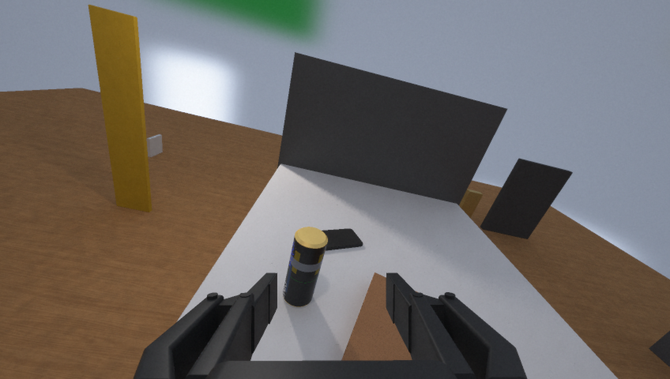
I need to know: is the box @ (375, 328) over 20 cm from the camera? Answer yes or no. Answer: yes
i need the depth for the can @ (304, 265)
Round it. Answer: 38 cm, roughly.
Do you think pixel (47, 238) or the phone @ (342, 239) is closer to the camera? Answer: It's the phone @ (342, 239).
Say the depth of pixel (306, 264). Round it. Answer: Looks like 38 cm.
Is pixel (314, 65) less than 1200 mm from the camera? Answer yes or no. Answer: yes
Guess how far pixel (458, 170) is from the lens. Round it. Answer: Approximately 100 cm.
